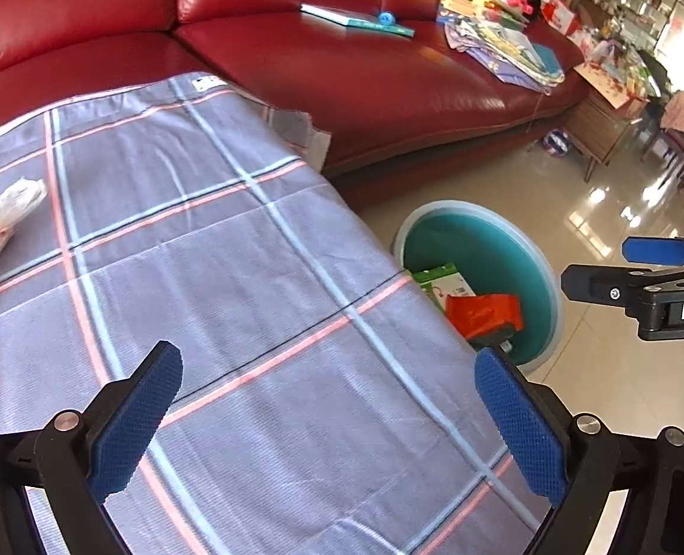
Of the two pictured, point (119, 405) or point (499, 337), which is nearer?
point (119, 405)

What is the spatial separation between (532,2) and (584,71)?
0.421m

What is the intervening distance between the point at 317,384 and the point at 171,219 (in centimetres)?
17.4

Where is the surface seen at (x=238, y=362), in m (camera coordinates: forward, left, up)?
(0.223, 0.066, -0.056)

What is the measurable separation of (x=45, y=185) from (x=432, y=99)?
0.732 metres

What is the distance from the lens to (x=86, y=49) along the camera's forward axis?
53.2cm

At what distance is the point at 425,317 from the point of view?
27.7cm

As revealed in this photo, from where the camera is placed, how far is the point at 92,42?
554mm

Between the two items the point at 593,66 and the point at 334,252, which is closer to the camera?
the point at 334,252

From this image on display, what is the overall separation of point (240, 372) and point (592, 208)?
1.877 meters

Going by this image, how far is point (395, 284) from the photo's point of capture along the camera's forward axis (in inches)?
11.29

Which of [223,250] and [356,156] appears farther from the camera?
[356,156]

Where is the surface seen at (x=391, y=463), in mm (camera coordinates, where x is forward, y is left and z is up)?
(209, -33, -119)

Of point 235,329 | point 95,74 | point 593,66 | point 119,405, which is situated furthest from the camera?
point 593,66

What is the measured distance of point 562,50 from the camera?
119.4 centimetres

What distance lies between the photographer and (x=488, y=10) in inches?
40.68

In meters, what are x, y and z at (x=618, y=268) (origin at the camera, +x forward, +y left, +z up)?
(0.137, -0.133, 0.001)

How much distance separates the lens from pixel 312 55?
65.3cm

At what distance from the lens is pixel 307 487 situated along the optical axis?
189 millimetres

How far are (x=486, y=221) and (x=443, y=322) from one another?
9.51 inches

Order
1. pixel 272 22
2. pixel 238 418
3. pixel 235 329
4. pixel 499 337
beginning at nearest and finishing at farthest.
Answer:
pixel 238 418 < pixel 235 329 < pixel 499 337 < pixel 272 22

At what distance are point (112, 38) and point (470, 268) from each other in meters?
0.903

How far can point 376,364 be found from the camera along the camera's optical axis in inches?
9.68
